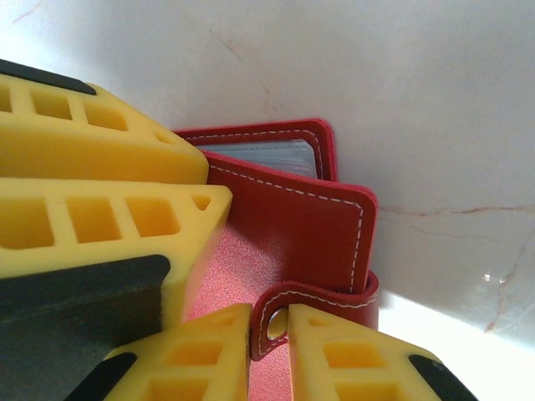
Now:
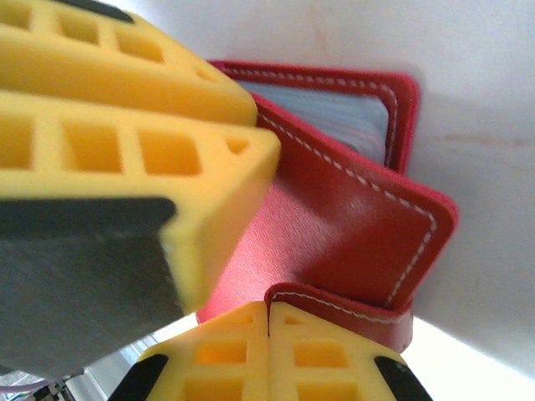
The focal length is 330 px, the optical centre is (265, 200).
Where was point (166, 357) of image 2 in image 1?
on the gripper
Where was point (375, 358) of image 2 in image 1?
on the gripper
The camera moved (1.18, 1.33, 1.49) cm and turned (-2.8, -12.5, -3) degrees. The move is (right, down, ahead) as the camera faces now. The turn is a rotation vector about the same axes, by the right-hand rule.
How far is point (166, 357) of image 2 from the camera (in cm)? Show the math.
In image 1: it moves with the camera, so can't triangulate
Depth ~ 6.2 cm
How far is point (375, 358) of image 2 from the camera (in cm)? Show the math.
In image 1: it moves with the camera, so can't triangulate
Depth ~ 6.2 cm
